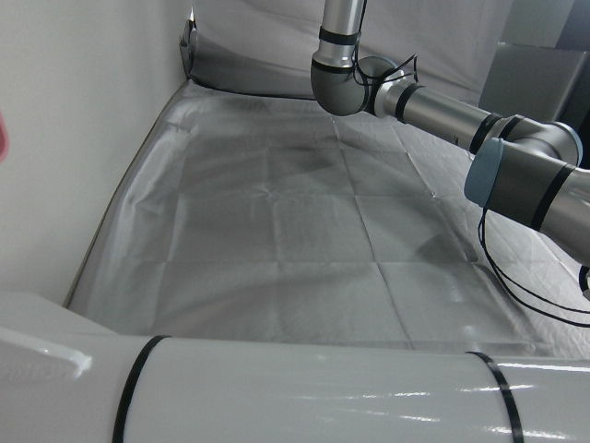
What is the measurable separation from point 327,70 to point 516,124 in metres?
0.450

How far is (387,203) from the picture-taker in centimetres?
95.4

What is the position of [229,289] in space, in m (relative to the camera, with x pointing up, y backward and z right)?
(-0.113, -0.707, -0.112)

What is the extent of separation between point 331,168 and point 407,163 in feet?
0.704

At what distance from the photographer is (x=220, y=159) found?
1018 mm

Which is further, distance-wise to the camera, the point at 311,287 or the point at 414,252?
the point at 414,252

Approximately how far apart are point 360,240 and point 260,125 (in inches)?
19.99

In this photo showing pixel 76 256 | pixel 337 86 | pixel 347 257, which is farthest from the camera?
pixel 337 86

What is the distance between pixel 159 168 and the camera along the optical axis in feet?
3.064

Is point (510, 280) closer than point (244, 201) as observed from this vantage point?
Yes

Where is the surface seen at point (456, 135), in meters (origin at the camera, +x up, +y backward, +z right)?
(0.195, -0.962, 0.363)

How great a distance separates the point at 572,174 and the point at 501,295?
0.813 ft

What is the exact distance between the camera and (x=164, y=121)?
106.5cm

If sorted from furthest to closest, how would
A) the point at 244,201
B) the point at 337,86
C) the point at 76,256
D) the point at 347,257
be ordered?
the point at 337,86 > the point at 244,201 > the point at 347,257 > the point at 76,256

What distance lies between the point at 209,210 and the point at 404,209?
424mm

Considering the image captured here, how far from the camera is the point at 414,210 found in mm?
944

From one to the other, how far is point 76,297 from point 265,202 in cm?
40.5

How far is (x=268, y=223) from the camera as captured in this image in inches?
33.52

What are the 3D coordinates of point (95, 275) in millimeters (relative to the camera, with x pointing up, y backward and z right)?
(-87, -681, -322)

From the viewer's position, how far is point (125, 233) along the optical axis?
2.513 feet

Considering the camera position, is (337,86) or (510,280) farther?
(337,86)

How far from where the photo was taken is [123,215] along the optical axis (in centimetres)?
78.9

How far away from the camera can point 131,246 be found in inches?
29.61
